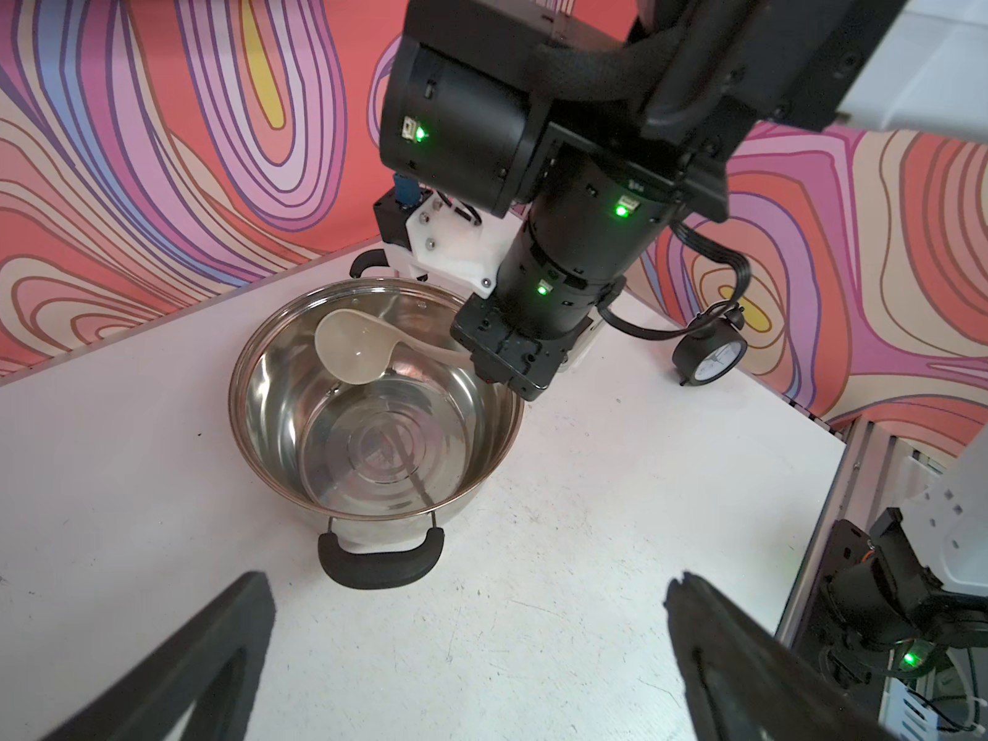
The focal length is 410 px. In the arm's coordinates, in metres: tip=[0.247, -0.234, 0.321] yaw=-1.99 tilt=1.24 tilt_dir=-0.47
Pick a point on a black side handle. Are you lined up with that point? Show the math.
Black side handle: at (389, 569)
Going straight down, the gripper lands at: (414, 731)
Error right in the image ≈ -0.027 m
Error up in the image ≈ 0.068 m
Image right, in the arm's axes = (cos(yaw), sin(yaw)) = (cos(-1.99), sin(-1.99)) = (-0.407, -0.913)
Image up, in the arm's axes = (-sin(yaw), cos(yaw)) = (0.913, -0.407)
Move = error right × image right + error up × image up = -0.027 × (-0.407, -0.913) + 0.068 × (0.913, -0.407) = (0.073, -0.003) m
Goal = tip + move = (0.247, -0.234) + (0.073, -0.003) = (0.320, -0.237) m
Length of the move = √(0.073² + (-0.003)²) = 0.073 m
Lined up (within 0.02 m)? 0.073 ≥ 0.02, so no
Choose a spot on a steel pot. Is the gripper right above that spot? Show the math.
Steel pot: at (380, 454)
Going straight down, the gripper lands at: (414, 731)
Error right in the image ≈ -0.057 m
Error up in the image ≈ 0.220 m
Image right, in the arm's axes = (cos(yaw), sin(yaw)) = (cos(-1.99), sin(-1.99)) = (-0.407, -0.913)
Image up, in the arm's axes = (-sin(yaw), cos(yaw)) = (0.913, -0.407)
Move = error right × image right + error up × image up = -0.057 × (-0.407, -0.913) + 0.220 × (0.913, -0.407) = (0.224, -0.037) m
Goal = tip + move = (0.247, -0.234) + (0.224, -0.037) = (0.471, -0.271) m
Length of the move = √(0.224² + (-0.037)²) = 0.227 m
Lined up (within 0.02 m)? 0.227 ≥ 0.02, so no
